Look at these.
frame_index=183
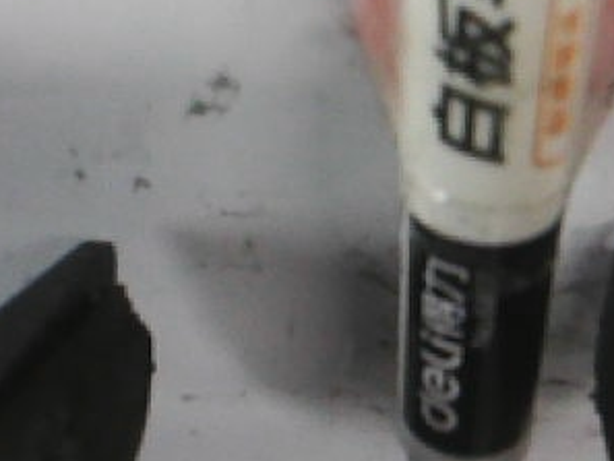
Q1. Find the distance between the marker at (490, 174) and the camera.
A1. ~8.3 centimetres

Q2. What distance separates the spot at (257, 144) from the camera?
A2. ~11.6 centimetres

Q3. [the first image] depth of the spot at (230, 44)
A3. ~10.8 centimetres

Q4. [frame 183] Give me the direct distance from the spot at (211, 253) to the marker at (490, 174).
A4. ~5.3 centimetres

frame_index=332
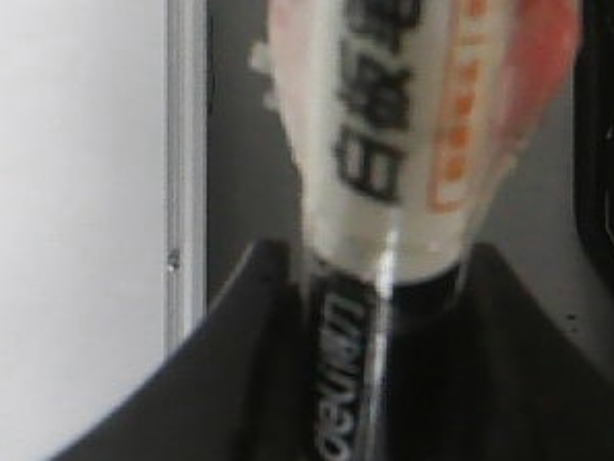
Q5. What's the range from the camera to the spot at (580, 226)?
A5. ~98.9 centimetres

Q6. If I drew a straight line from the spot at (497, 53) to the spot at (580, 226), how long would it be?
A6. ~94.5 centimetres

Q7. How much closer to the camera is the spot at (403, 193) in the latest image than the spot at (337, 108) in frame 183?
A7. 2.7 centimetres

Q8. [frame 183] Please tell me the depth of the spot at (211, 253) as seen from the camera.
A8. ~12.8 centimetres

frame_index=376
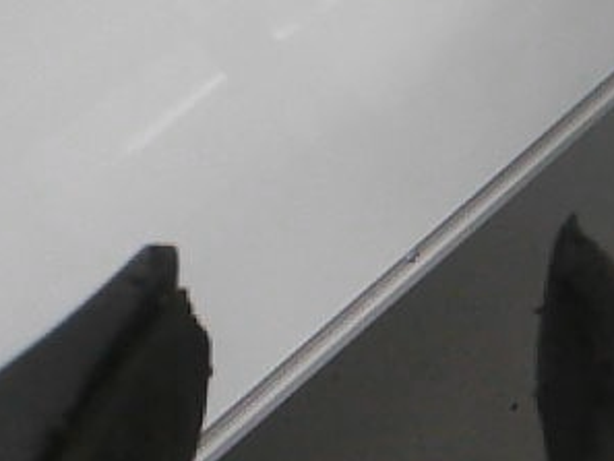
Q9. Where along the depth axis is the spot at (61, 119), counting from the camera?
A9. ~33.1 centimetres

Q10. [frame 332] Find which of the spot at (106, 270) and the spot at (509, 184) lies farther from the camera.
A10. the spot at (509, 184)

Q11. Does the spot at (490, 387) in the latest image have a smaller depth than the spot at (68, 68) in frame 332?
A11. no

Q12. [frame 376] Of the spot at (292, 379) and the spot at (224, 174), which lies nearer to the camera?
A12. the spot at (224, 174)

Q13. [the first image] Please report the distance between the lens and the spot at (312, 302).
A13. ~13.2 centimetres

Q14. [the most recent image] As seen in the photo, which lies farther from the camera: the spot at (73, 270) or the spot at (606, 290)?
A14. the spot at (73, 270)

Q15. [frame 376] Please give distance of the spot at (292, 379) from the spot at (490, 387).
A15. ~72.6 centimetres

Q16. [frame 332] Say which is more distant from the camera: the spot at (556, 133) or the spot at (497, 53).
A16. the spot at (556, 133)

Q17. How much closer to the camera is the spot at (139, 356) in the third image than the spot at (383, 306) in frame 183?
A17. 3.1 centimetres

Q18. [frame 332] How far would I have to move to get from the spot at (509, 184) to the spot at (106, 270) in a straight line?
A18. ~71.4 centimetres

